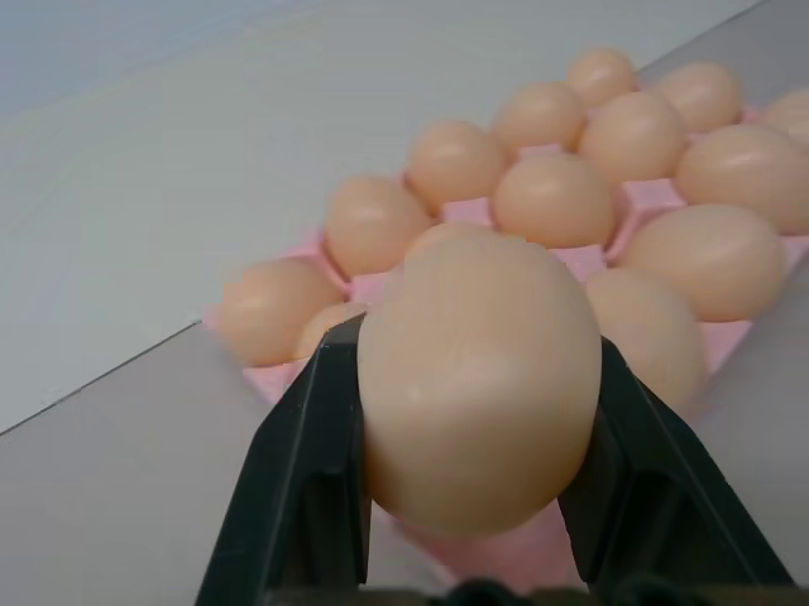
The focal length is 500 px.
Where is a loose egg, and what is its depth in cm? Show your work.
Position in the image: (479, 383)
Edges: (361, 391), (600, 371)
Apparent size = √((600 − 361)² + (391 − 371)²) = 240 px
True size ≈ 3.3 cm
Depth = focal length × true size / apparent size = 500 × 3.3 / 240 = 6.9 cm
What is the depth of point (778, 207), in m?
0.158
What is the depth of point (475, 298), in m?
0.068
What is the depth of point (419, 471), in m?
0.065
